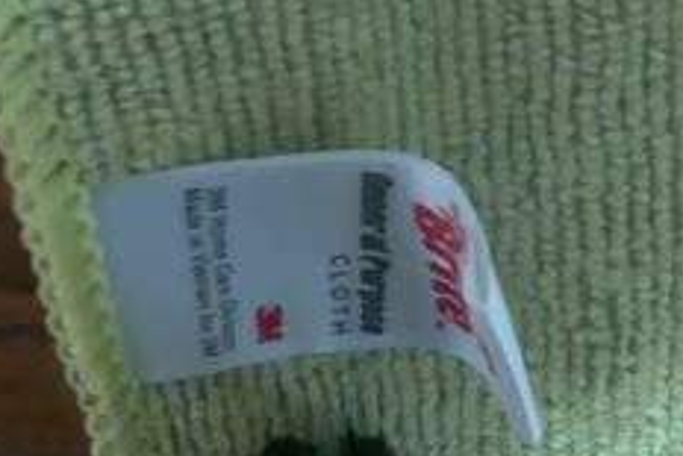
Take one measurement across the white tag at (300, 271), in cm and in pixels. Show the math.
Physical size ≈ 3.5 cm
Opposite edges: (100, 239), (504, 304)
Apparent size = √((504 - 100)² + (304 - 239)²) = 409 px
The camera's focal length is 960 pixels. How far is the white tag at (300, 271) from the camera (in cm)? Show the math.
Distance from the camera = focal length × physical size / apparent size = 960 × 3.5 / 409 = 8.2 cm
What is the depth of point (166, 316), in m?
0.081
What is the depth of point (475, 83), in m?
0.077
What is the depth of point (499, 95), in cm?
7.8
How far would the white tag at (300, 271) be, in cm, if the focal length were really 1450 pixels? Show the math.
Distance from the camera = focal length × physical size / apparent size = 1450 × 3.5 / 409 = 12.4 cm
